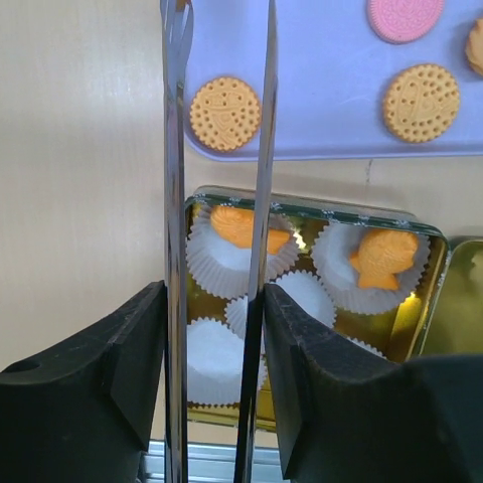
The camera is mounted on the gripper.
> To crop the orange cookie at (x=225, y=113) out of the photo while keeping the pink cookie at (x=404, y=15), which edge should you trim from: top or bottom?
bottom
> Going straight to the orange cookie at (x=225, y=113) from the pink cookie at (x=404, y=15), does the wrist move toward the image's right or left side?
left
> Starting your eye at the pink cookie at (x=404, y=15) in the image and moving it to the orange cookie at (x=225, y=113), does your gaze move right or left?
left
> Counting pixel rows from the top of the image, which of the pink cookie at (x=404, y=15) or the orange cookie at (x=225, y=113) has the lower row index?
the pink cookie
